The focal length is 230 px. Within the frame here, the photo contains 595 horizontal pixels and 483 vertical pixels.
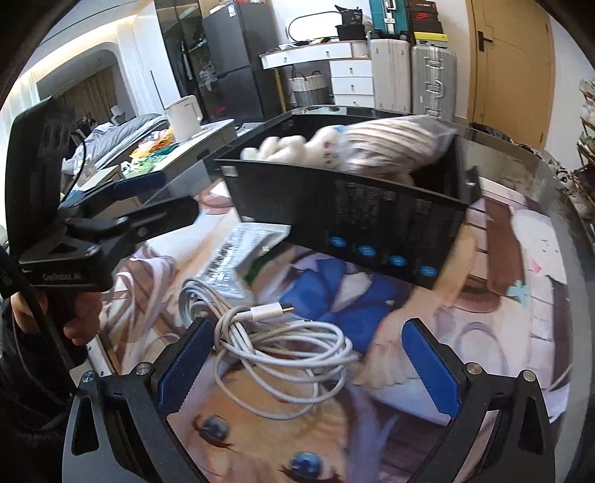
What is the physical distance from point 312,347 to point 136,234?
0.12 meters

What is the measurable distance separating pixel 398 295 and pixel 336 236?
5.9 cm

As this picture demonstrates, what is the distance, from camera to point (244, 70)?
157.3cm

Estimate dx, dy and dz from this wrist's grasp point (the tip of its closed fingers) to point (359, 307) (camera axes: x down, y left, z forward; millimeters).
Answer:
(-4, -32, 15)

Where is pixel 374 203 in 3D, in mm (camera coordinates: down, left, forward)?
(-29, -36, 119)

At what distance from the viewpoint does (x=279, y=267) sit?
0.574ft

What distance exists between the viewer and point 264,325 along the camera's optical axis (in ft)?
0.39

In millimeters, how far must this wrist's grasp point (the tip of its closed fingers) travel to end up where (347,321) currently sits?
26

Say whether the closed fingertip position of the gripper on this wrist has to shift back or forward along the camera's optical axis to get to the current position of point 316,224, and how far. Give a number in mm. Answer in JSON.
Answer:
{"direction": "forward", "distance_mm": 28}

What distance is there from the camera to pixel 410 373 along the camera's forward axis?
11.0 cm

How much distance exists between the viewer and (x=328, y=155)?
170 millimetres

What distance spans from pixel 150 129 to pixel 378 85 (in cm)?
183.6

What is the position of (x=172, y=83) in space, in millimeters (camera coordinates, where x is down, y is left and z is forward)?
(-2261, 1775, 1905)

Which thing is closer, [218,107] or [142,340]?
[142,340]

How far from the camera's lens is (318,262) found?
173 mm

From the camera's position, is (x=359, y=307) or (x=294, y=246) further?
(x=294, y=246)

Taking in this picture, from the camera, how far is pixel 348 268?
165mm

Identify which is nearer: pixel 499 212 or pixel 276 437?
pixel 276 437

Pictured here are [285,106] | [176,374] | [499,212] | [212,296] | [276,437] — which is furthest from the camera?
[285,106]

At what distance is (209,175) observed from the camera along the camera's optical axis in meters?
0.32

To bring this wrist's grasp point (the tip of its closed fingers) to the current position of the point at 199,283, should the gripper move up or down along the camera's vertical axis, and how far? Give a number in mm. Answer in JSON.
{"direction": "up", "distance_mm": 20}

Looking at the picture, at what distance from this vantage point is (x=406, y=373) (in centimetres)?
11.0

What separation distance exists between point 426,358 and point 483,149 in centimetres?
47.1

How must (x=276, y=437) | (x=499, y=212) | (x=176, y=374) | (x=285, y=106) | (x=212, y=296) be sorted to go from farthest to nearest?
1. (x=285, y=106)
2. (x=499, y=212)
3. (x=212, y=296)
4. (x=276, y=437)
5. (x=176, y=374)

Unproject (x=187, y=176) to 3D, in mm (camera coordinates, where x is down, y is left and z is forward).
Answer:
(-141, 210, 340)

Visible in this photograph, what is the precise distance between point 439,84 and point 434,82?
38mm

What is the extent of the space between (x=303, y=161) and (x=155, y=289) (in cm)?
17.4
